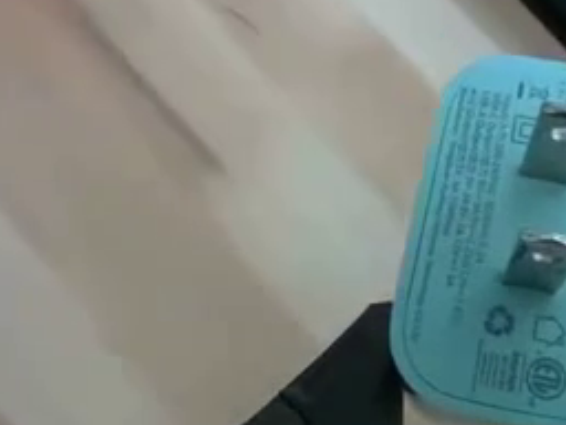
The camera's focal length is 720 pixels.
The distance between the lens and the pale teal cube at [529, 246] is 7 centimeters.
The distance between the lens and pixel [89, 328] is 22 centimeters.
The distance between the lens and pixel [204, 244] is 22 centimeters.
